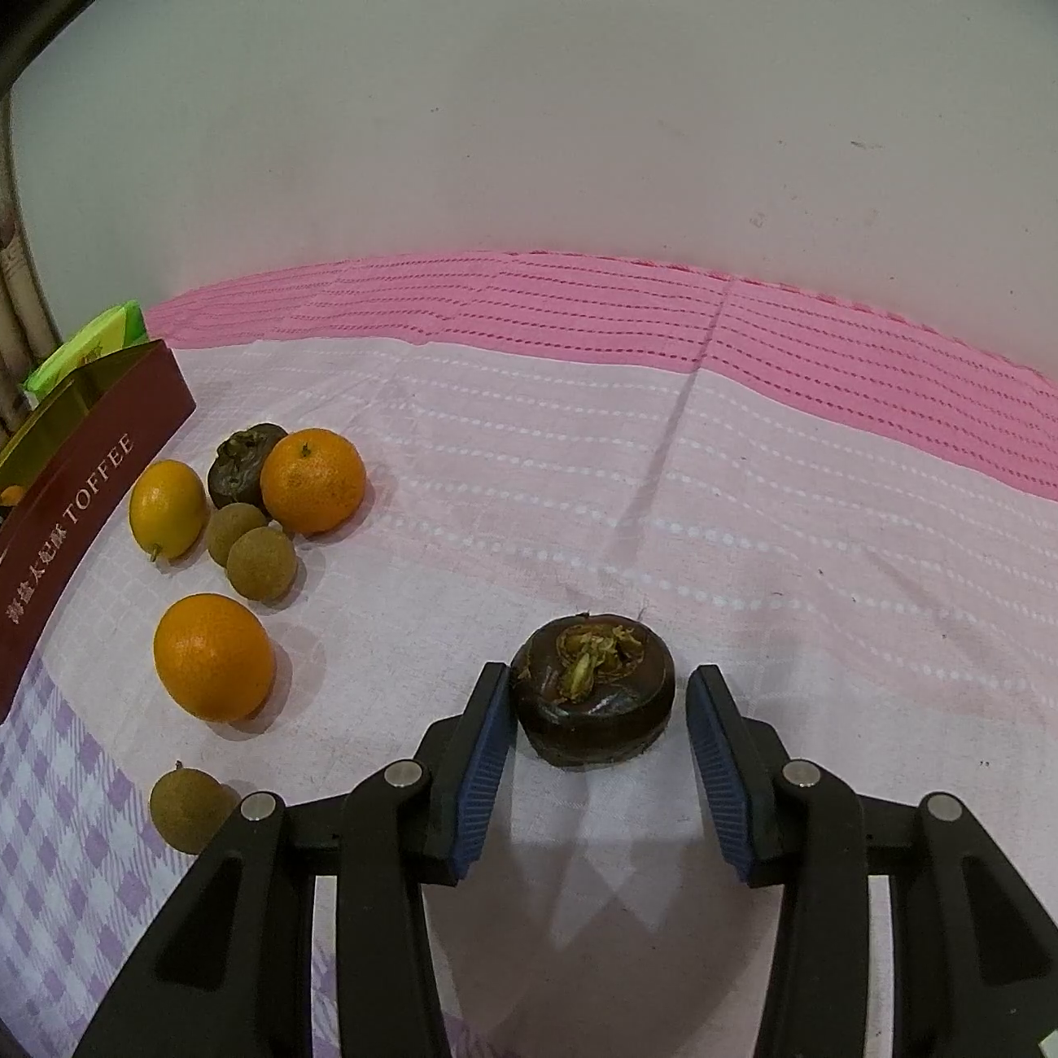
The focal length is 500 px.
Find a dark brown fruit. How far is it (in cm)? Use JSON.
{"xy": [592, 681], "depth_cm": 10.5}
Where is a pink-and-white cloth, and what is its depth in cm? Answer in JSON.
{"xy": [958, 574], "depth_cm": 15.0}
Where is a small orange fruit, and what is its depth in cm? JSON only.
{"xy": [212, 648], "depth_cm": 9.9}
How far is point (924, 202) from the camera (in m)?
0.215
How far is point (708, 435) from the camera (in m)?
0.189
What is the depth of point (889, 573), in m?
0.151
